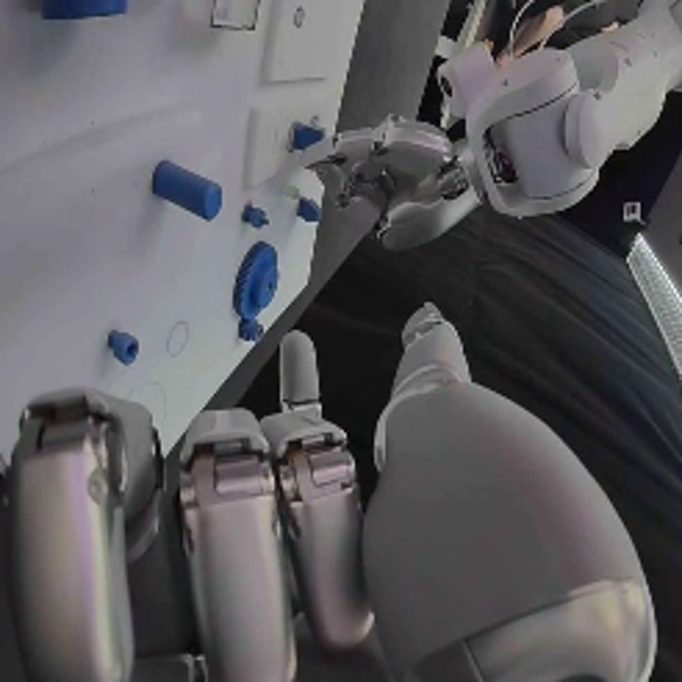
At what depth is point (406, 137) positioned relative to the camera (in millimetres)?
271

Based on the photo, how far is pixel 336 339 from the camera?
0.98 meters

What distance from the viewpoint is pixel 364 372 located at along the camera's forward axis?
3.079 feet

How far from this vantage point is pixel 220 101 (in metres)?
0.20

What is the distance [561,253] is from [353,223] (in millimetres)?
1975

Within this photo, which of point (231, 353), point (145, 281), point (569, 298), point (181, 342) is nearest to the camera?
point (145, 281)

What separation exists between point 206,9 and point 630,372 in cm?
185.2

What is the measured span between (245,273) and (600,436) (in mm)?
1211

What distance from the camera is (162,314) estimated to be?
219 millimetres

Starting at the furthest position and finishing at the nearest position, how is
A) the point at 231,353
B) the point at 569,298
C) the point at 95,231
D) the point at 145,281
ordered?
the point at 569,298
the point at 231,353
the point at 145,281
the point at 95,231

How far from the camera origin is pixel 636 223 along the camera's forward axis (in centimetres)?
248.7

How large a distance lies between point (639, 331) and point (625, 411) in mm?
892

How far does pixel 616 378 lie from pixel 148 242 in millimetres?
1683

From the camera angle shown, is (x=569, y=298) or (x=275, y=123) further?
(x=569, y=298)

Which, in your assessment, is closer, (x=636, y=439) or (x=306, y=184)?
(x=306, y=184)

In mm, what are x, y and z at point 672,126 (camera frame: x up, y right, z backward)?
(1570, 2751, -2201)

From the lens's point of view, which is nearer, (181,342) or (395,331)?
(181,342)

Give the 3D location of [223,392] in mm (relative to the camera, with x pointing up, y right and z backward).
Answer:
(-39, -115, -357)

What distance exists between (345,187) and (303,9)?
125 millimetres

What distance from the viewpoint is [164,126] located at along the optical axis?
0.16 metres

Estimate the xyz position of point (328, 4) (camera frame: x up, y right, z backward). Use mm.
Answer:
(206, -16, -247)

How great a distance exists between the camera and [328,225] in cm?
48.7

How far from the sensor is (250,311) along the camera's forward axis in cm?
32.6
